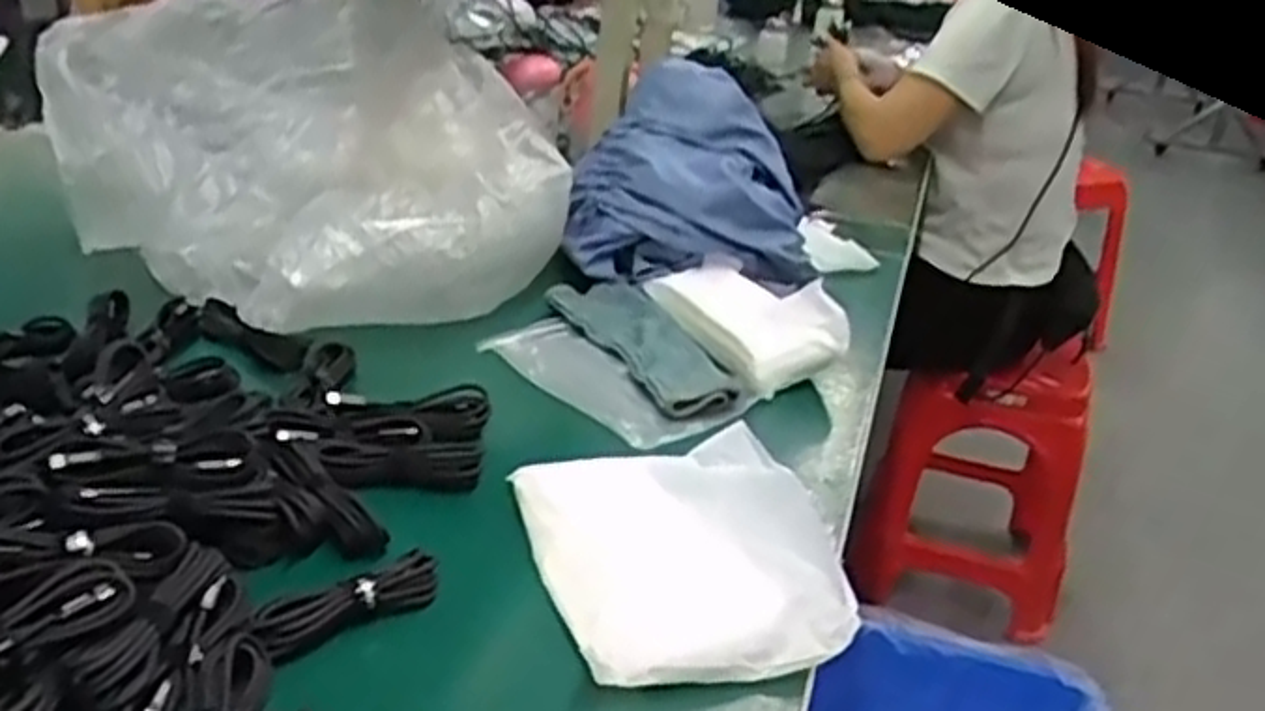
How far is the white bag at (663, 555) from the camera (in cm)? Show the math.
Opposite edges: (550, 599), (836, 540)
Actual span ≈ 17.6 cm
Span in pixels = √((836 − 550)² + (599 − 540)²) = 292 px
Focal length ≈ 1110 px
Distance = focal length × actual span ÷ span in pixels = 1110 × 17.6 ÷ 292 = 66.9 cm
